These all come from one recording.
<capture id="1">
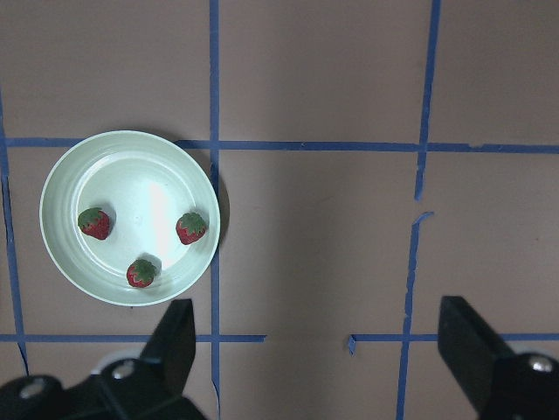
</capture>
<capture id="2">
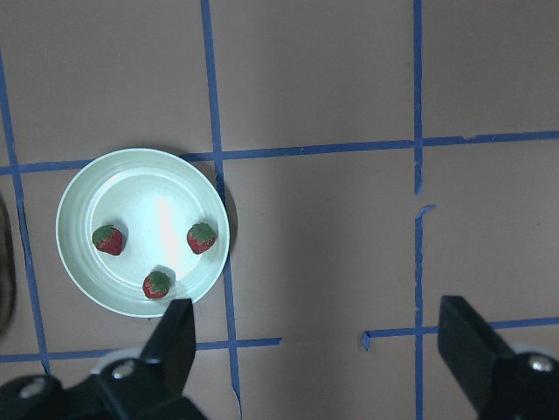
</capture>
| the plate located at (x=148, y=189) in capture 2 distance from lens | 48.1 cm |
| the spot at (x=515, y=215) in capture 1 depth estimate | 49.0 cm |
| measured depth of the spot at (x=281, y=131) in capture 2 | 48.1 cm |
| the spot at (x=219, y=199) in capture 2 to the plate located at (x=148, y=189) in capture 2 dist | 8.9 cm |
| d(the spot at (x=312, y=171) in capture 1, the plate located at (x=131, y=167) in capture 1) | 20.4 cm |
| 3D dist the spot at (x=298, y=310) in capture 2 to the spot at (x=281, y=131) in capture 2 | 22.1 cm |
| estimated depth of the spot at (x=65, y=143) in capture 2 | 47.6 cm |
